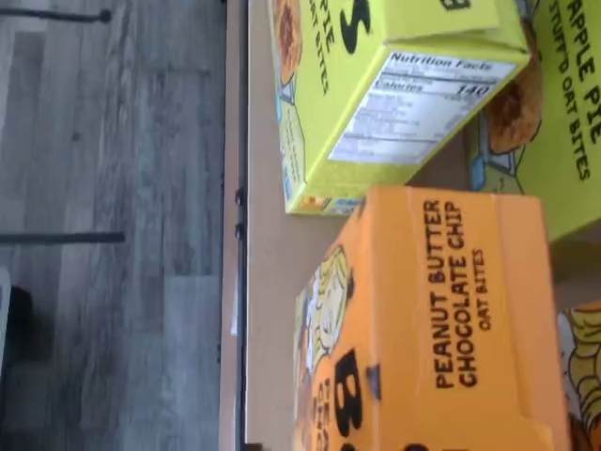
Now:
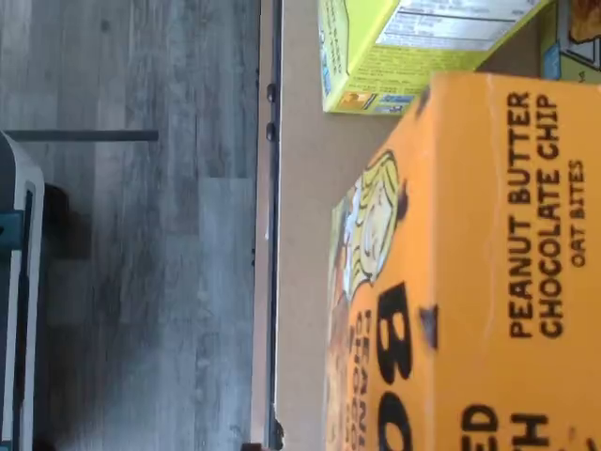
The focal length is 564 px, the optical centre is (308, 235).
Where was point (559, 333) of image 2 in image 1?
[474, 382]
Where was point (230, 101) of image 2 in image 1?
[196, 202]
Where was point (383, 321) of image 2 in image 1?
[339, 385]
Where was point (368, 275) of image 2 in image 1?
[326, 349]
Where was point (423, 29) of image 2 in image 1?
[365, 148]
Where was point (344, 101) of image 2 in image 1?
[303, 204]
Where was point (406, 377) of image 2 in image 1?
[358, 427]
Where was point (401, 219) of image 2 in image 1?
[350, 298]
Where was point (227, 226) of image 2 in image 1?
[192, 324]
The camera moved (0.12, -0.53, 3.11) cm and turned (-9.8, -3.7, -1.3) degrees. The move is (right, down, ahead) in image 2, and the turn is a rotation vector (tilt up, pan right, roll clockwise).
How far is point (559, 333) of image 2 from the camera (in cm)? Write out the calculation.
Same point in image 1: (474, 382)
Lens distortion: small
Corrected for the turn = (474, 382) rotated by (9.8, 3.7, 1.3) degrees = (507, 288)
Disparity in x = 507 - 559 = -52 px
Pixels from centre = 507 - 308 = 199 px
Depth = (focal length * move right - pixels from centre * move ahead) / disparity = (564 * 0.12 - 199 * 3.11) / (-52) = (67.68 - 618.89) / (-52) = -551.21 / (-52) = 10.6 cm
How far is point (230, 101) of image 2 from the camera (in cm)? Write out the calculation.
Same point in image 1: (196, 202)
Lens distortion: small
Corrected for the turn = (196, 202) rotated by (9.8, 3.7, 1.3) degrees = (233, 102)
Disparity in x = 233 - 230 = 3 px, too small to triangulate
Depth ~ 100.0 cm
